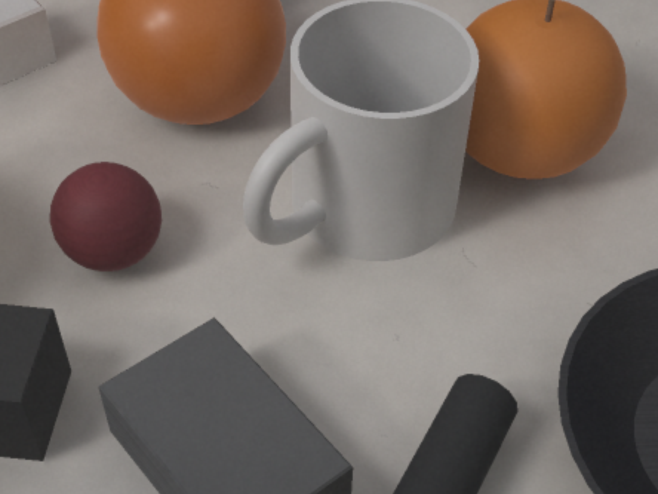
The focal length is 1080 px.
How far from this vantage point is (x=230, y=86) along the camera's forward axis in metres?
0.455

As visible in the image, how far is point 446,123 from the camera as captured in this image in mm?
397

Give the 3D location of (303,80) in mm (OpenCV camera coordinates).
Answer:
(-9, -60, 397)

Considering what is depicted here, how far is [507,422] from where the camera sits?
1.221ft

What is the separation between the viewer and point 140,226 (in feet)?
1.355

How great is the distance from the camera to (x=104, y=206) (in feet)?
1.333

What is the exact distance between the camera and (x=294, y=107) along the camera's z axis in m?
0.413

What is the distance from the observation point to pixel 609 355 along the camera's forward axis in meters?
0.396

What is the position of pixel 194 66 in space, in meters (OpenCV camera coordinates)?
(-0.054, -0.073, 0.444)

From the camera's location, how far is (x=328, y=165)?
41.1 cm

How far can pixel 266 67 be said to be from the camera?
18.22 inches
